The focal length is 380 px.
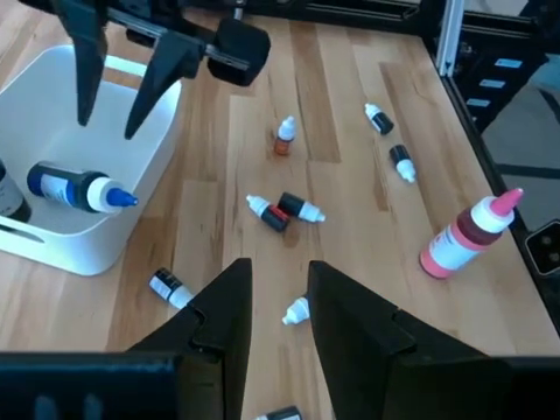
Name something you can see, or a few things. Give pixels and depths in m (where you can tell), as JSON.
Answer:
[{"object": "food coloring bottles", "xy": [284, 210], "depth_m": 0.394}, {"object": "white tray", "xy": [76, 233]}, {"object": "table", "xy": [366, 200], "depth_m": 0.437}]

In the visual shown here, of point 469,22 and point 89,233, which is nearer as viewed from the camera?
point 89,233

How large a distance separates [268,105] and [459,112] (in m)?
0.286

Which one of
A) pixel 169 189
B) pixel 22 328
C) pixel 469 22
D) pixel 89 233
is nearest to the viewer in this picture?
pixel 89 233

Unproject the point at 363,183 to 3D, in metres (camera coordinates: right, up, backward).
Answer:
(0.097, 0.031, -0.451)

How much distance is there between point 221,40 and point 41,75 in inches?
8.17

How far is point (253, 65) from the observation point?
0.913 ft

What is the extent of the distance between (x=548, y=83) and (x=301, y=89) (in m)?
3.131

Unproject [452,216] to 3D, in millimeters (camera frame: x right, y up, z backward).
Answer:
(197, -7, -448)

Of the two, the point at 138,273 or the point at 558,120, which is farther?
the point at 558,120

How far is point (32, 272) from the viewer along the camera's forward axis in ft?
1.023

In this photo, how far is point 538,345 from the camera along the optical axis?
1.223 ft

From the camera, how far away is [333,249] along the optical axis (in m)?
0.390

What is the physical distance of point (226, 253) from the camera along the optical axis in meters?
0.362

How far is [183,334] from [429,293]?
365 mm

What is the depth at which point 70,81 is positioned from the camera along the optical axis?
386 mm

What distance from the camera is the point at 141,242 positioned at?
0.351 meters

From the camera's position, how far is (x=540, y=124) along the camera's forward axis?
2483 millimetres
